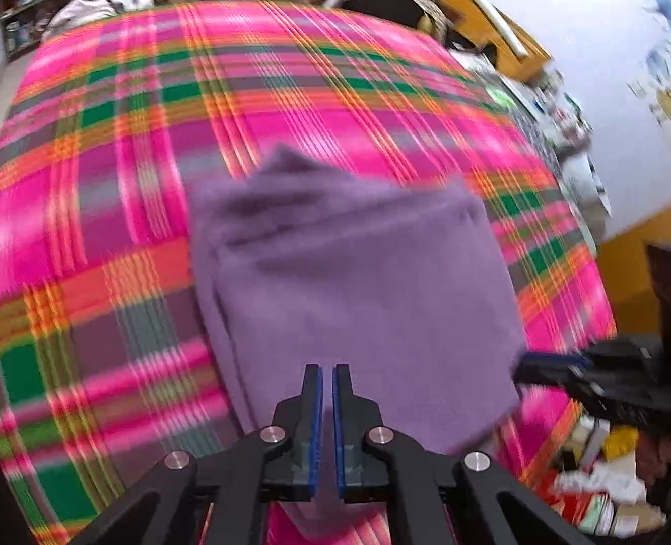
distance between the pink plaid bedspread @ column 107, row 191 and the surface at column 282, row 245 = 5.4 in
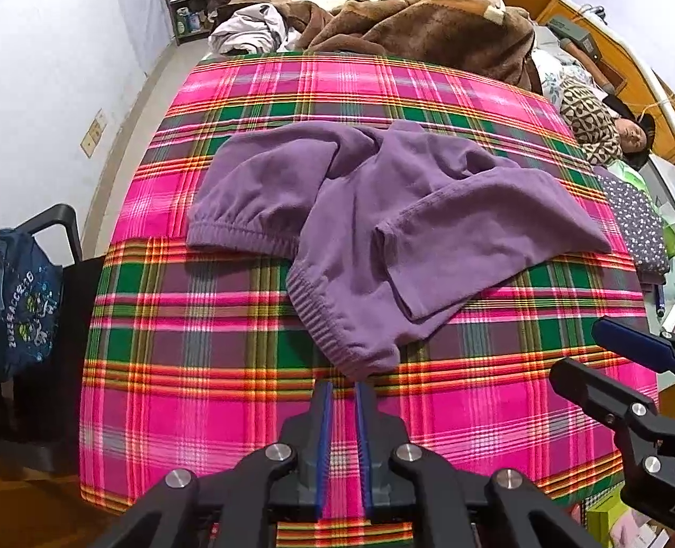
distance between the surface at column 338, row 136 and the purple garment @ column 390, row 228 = 4.3 in
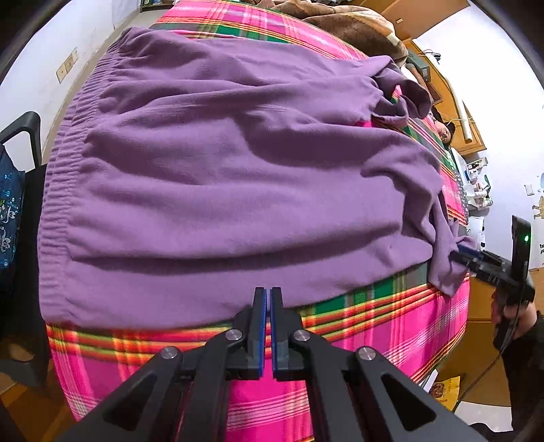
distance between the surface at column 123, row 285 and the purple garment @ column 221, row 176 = 3.8 in
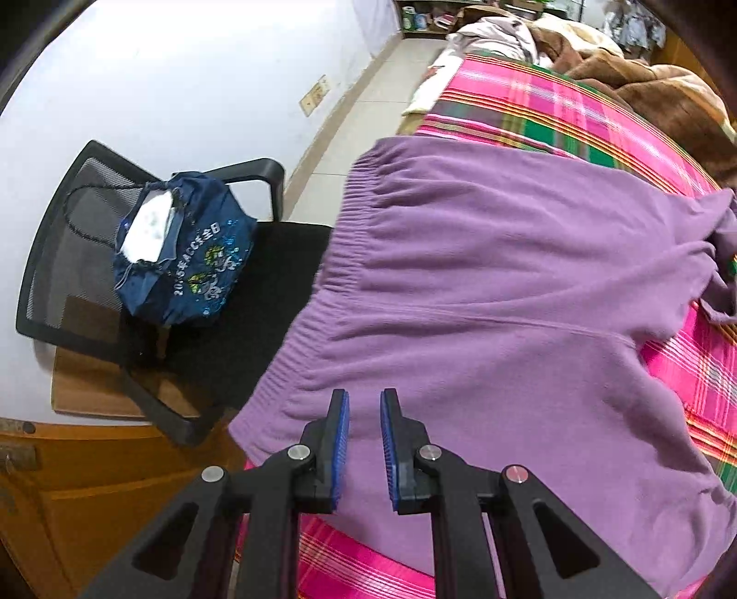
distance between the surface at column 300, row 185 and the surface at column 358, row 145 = 13.0 in
